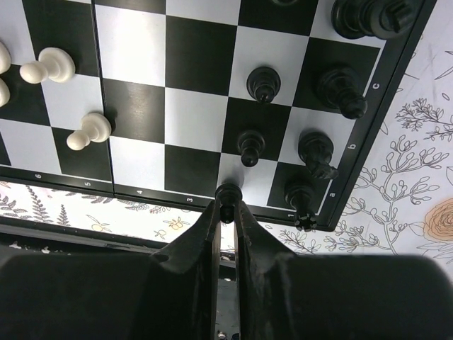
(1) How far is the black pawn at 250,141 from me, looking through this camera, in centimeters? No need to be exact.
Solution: 14 cm.
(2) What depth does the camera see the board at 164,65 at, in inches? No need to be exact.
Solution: 5 in.
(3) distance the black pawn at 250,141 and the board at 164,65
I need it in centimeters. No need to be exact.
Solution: 6 cm.
